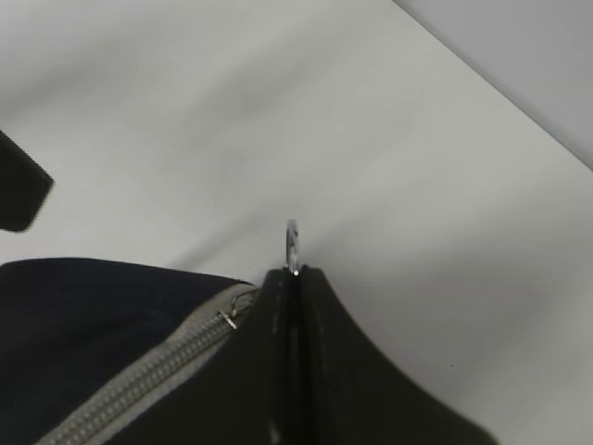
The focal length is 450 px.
[request] Seen from the camera, which is farther off, the spot at pixel x=554, y=78 or the spot at pixel x=538, y=332?
A. the spot at pixel x=538, y=332
B. the spot at pixel x=554, y=78
[reply] B. the spot at pixel x=554, y=78
[request] I'd like the distance from the camera to the spot at pixel x=533, y=311.
A. 295mm
B. 142mm
[reply] A. 295mm
[request] What depth would a depth sensor at the camera report for the spot at pixel x=403, y=254?
A. 319mm
B. 215mm
C. 474mm
[reply] A. 319mm
[request] Does the camera see the spot at pixel x=431, y=218 at a greater distance than the spot at pixel x=337, y=57?
A. Yes
B. No
[reply] B. No
[request] Estimate the camera's range to the spot at pixel x=511, y=226.
A. 323mm
B. 527mm
[reply] A. 323mm
